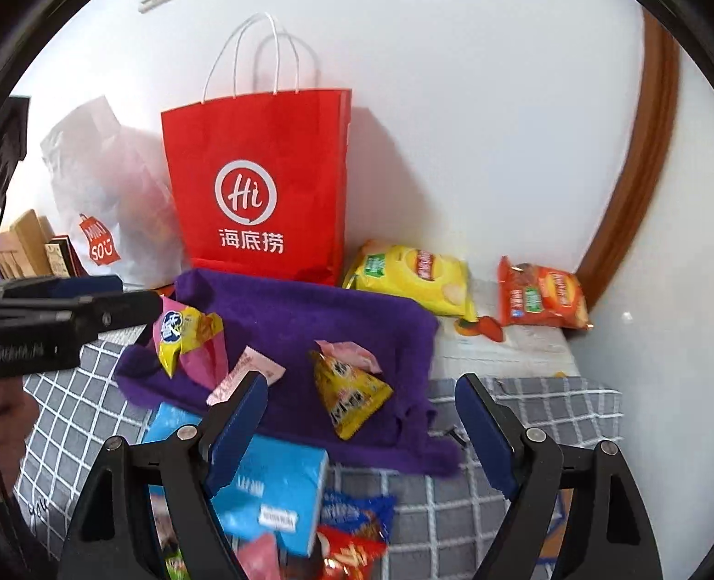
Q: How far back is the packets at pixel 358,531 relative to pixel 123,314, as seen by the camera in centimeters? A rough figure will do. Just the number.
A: 6
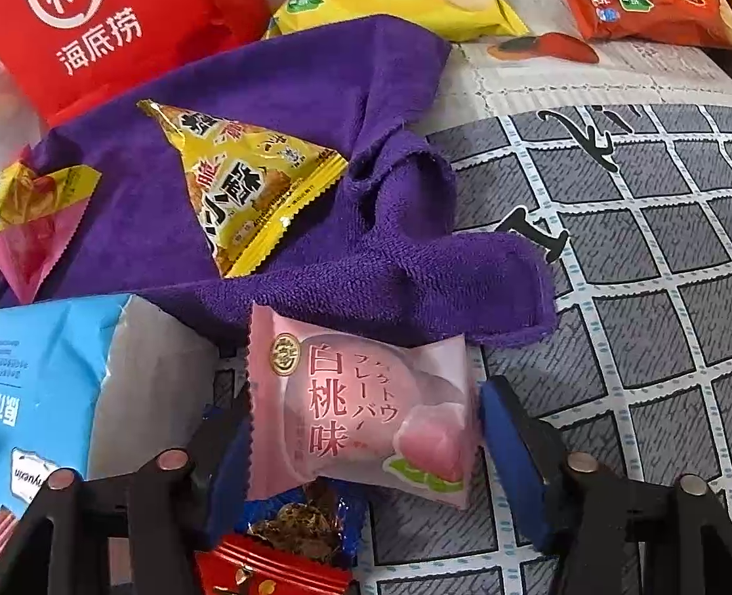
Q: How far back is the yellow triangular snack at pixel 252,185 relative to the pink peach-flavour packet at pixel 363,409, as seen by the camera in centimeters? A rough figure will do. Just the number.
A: 5
